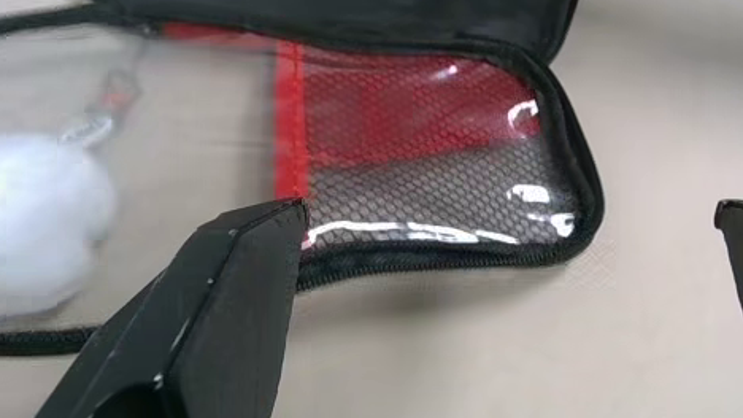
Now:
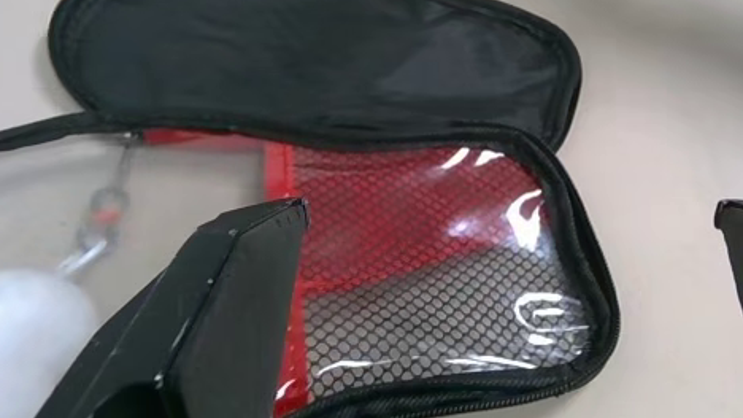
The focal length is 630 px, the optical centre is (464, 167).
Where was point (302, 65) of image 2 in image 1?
out of view
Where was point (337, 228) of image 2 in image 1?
[342, 116]
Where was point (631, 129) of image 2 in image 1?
[625, 50]
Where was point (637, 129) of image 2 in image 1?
[631, 51]
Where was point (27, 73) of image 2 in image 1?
out of view
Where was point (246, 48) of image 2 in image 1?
out of view
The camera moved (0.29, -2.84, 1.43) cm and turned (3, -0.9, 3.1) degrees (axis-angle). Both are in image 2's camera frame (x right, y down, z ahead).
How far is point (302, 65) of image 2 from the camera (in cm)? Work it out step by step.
Match in image 1: out of view, so can't triangulate
Depth ≈ 31.8 cm
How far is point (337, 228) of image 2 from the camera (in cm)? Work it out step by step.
Match in image 1: (342, 116)
Lens distortion: small
Without the rotation = (342, 116) rotated by (-3, 0.9, -3.1) degrees = (351, 156)
Disparity in y = 156 − 228 = -72 px
Pixels from centre = 156 − 167 = -11 px
Depth = (focal length × move down − pixels from centre × move ahead) ÷ disparity = (630 × (-2.84) − (-11) × 1.43) ÷ (-72) = (-1789.2 − (-15.73)) ÷ (-72) = -1773.47 ÷ (-72) = 24.6 cm
